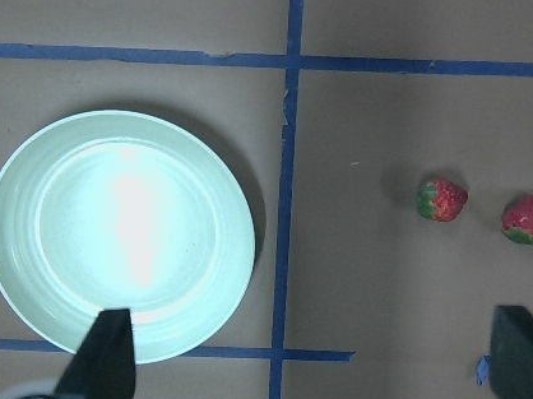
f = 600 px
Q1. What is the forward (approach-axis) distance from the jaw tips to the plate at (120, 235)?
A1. ~0.286 metres.

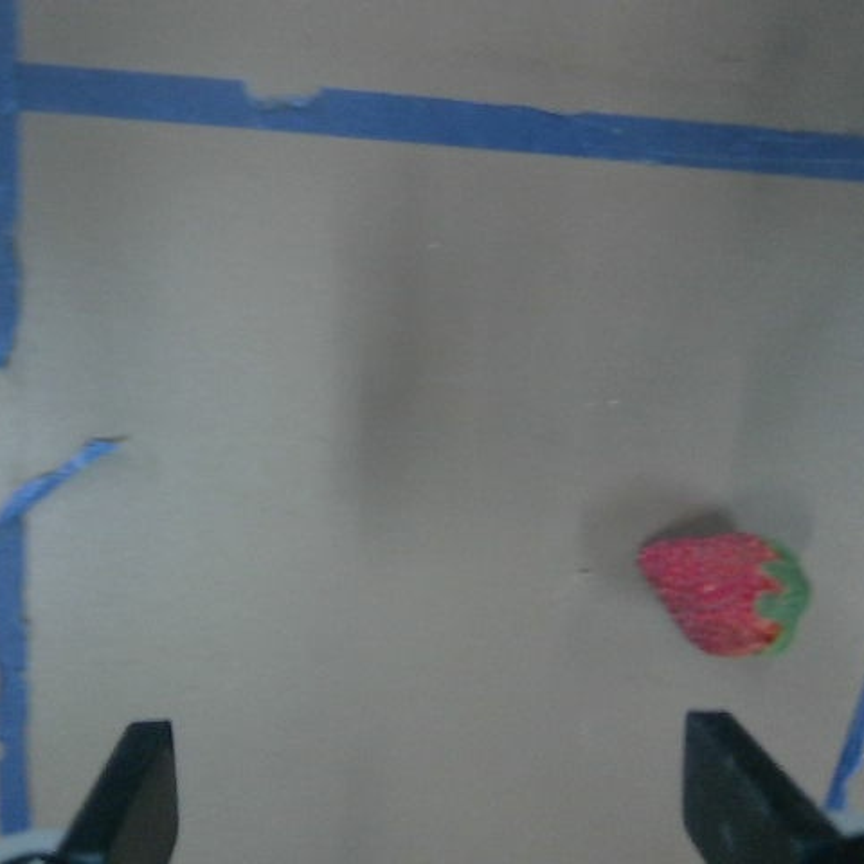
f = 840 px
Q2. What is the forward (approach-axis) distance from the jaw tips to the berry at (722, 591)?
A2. ~0.041 metres.

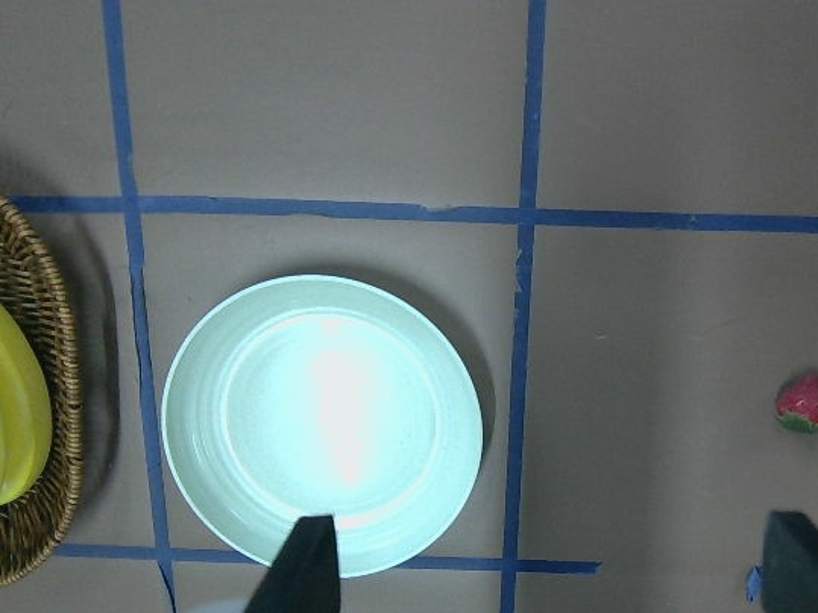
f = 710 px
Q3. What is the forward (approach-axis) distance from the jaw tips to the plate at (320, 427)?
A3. ~0.287 metres.

